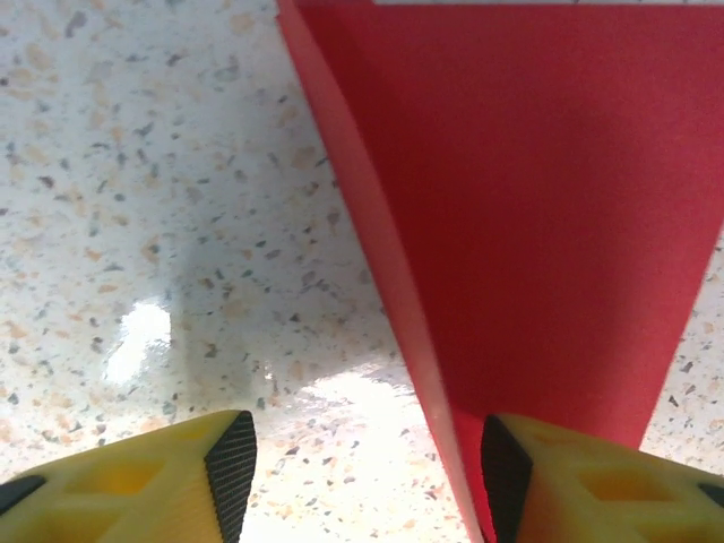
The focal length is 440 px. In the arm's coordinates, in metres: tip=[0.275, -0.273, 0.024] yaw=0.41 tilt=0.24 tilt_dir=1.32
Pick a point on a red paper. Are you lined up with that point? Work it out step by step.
Red paper: pixel (531, 204)
Where the gripper would land: (359, 398)
Gap right in the image ≈ 0.036 m
Gap up in the image ≈ 0.046 m
Image right, in the arm's axes = (cos(yaw), sin(yaw)) = (cos(0.41), sin(0.41)) = (0.917, 0.399)
Image up, in the arm's axes = (-sin(yaw), cos(yaw)) = (-0.399, 0.917)
Move = gap right * image right + gap up * image up = 0.036 * (0.917, 0.399) + 0.046 * (-0.399, 0.917) = (0.015, 0.057) m
New position = tip + move = (0.275, -0.273) + (0.015, 0.057) = (0.290, -0.216) m
Distance to move = sqrt(0.015^2 + 0.057^2) = 0.059 m
Lined up (within 0.02 m)? 0.059 >= 0.02, so no
